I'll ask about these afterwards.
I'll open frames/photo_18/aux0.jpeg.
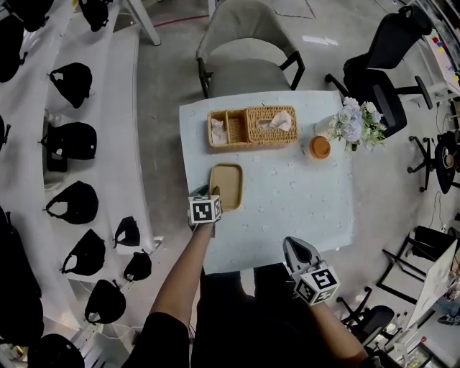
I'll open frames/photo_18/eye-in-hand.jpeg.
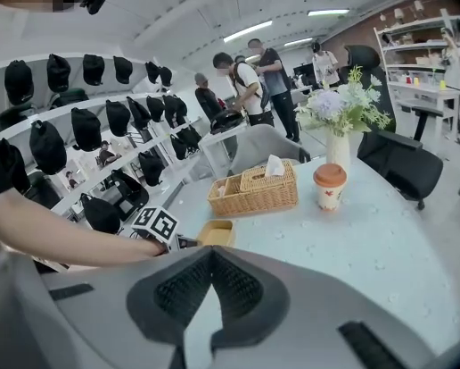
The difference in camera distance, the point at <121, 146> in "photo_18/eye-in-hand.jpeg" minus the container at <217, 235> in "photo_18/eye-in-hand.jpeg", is 2.33 metres.
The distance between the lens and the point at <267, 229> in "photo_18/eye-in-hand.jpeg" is 0.39 metres.
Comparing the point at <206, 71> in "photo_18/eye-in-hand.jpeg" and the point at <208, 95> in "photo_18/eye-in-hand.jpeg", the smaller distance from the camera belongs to the point at <208, 95> in "photo_18/eye-in-hand.jpeg".
